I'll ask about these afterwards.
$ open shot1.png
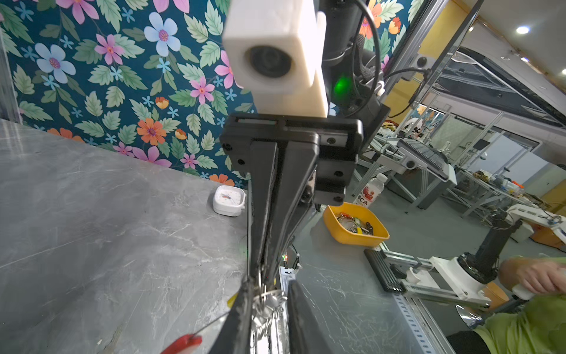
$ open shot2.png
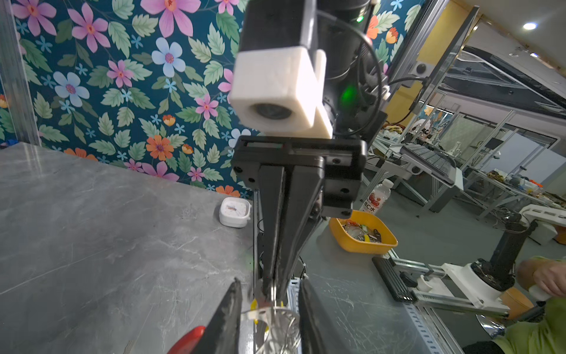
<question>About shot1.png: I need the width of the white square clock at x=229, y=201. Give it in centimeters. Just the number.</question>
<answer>9.6</answer>
